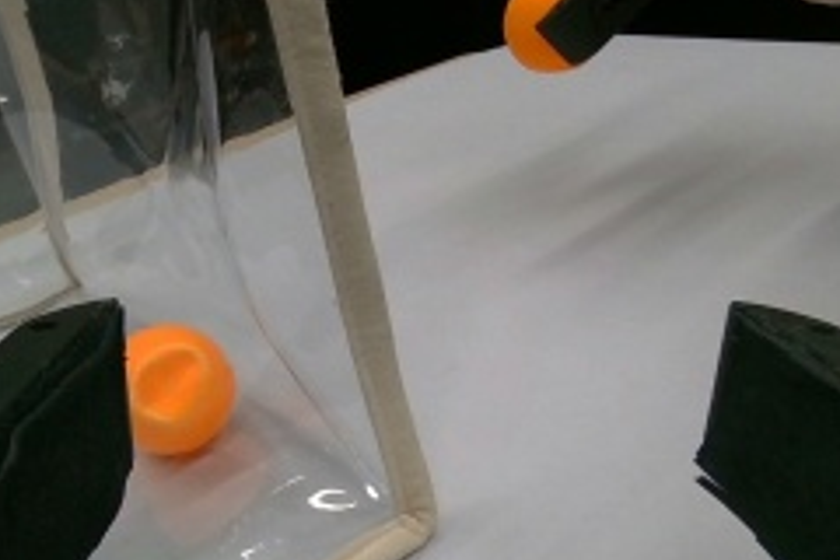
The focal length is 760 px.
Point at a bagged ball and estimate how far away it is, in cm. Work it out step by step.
Pixel: (183, 390)
Opposite edges: (182, 323), (182, 460)
Size in pixels = 460 - 323 = 137 px
Actual size ≈ 4.2 cm
Distance = focal length × actual size / size in pixels = 760 × 4.2 / 137 = 23.3 cm
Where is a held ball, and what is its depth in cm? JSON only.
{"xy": [537, 8], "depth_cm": 29.6}
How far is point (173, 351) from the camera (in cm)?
22.9
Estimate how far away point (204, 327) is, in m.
0.319
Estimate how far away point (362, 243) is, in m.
0.170
